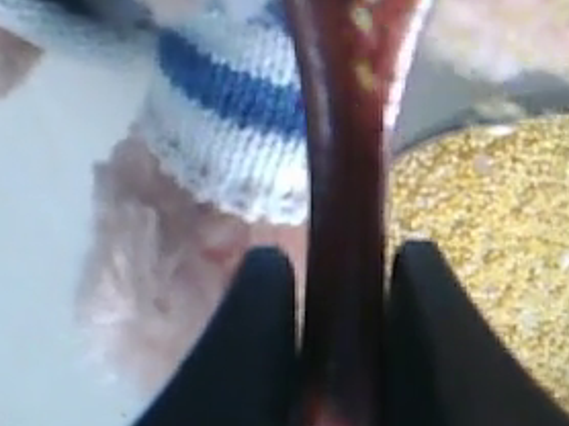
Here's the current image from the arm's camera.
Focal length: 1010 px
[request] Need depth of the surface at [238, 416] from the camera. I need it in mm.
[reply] I'd say 85 mm.
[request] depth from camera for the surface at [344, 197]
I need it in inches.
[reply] About 3.7 in from the camera.
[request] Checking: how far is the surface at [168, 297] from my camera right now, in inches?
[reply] Its depth is about 6.6 in.
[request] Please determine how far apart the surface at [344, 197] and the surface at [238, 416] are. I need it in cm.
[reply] Looks like 2.2 cm.
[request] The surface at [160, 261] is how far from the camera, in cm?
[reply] 16.8 cm.
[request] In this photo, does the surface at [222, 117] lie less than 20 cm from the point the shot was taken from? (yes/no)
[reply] Yes.
